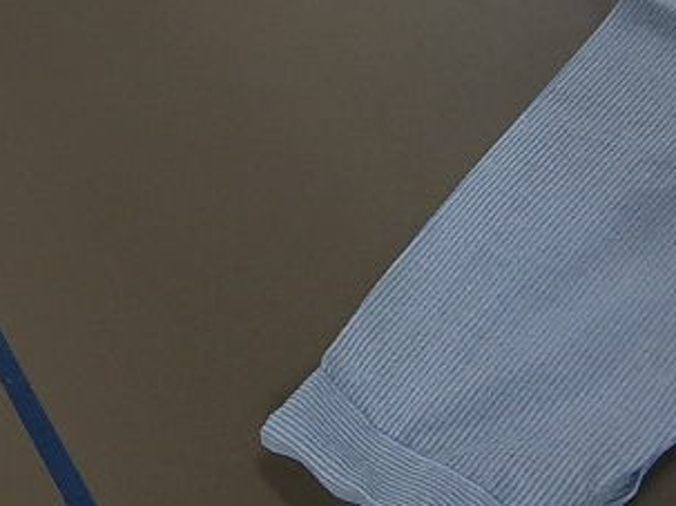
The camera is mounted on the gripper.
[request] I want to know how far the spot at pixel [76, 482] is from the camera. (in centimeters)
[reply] Around 42.3 cm
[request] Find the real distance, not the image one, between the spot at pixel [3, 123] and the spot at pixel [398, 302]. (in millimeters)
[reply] Around 212 mm
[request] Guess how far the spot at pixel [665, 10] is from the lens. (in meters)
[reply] Around 0.503 m
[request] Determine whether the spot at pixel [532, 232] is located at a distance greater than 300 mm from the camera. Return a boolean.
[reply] True
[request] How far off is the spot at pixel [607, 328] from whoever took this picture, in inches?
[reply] Around 17.3 in
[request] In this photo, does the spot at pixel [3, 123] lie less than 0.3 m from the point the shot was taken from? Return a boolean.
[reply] False
